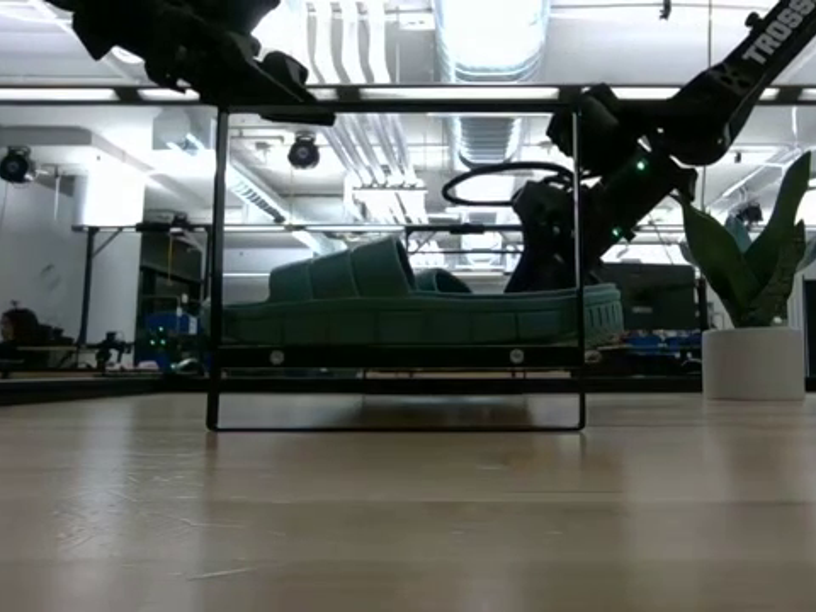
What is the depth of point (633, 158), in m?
0.514
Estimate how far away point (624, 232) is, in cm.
54.0
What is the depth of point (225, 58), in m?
0.431
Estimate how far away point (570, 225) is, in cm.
49.2
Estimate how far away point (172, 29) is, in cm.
39.1
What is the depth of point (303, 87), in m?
0.504
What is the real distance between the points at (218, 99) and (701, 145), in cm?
40.7
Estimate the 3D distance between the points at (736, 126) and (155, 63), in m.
0.482
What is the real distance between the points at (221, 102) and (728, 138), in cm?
44.1
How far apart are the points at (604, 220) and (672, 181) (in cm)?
6.9
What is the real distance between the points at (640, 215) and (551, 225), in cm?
9.8
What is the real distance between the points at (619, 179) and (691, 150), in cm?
6.6
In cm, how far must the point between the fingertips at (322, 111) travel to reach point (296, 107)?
3.0
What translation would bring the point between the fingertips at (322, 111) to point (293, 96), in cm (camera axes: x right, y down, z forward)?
-1.5, -0.2, -2.9
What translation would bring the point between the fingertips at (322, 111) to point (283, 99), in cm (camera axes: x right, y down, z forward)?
-2.4, 0.1, -2.9
